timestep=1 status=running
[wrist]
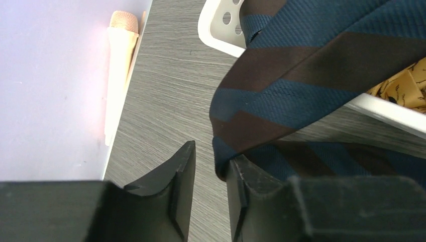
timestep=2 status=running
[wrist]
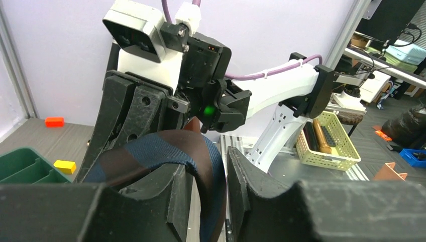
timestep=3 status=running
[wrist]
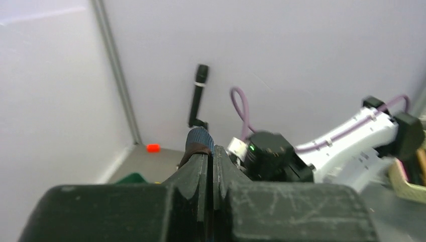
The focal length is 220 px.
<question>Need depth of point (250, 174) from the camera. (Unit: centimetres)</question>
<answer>It's roughly 33.9 centimetres from the lens.</answer>
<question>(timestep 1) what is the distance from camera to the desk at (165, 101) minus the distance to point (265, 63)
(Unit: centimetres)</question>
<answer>Roughly 18.2 centimetres farther from the camera.</answer>
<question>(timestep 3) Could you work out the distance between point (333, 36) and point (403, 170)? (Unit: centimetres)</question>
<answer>Somewhere around 54.6 centimetres.</answer>
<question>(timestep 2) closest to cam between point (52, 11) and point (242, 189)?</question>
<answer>Going with point (242, 189).</answer>
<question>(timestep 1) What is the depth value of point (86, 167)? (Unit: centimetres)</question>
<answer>It's roughly 40.4 centimetres from the lens.</answer>
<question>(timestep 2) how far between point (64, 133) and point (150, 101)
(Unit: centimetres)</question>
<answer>That's roughly 74.6 centimetres.</answer>
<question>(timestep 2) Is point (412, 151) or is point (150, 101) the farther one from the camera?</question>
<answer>Point (412, 151) is farther.</answer>
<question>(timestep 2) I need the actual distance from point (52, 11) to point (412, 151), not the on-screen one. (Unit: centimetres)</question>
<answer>Approximately 345.6 centimetres.</answer>
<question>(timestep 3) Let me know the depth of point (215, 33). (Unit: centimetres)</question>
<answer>It's roughly 69.8 centimetres from the lens.</answer>
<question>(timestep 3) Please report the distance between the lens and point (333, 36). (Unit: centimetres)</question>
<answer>The camera is 62.2 centimetres from point (333, 36).</answer>
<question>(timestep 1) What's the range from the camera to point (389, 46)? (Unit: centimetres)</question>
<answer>Point (389, 46) sits about 7.6 centimetres away.</answer>
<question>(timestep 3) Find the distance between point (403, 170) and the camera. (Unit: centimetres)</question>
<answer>75.9 centimetres, roughly.</answer>
